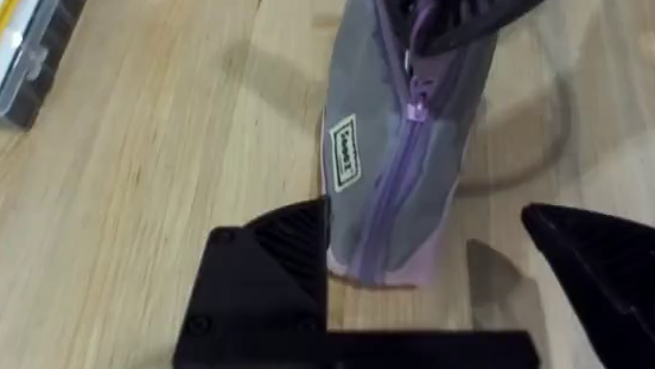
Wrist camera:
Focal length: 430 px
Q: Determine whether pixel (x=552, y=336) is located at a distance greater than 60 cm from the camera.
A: No
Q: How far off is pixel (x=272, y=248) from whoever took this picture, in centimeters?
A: 15.8 cm
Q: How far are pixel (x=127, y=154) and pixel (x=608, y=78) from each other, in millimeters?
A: 362 mm
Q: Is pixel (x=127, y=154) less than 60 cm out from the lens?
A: Yes
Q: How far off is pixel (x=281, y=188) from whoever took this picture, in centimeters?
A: 29.4 cm
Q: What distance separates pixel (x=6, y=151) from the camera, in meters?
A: 0.301 m
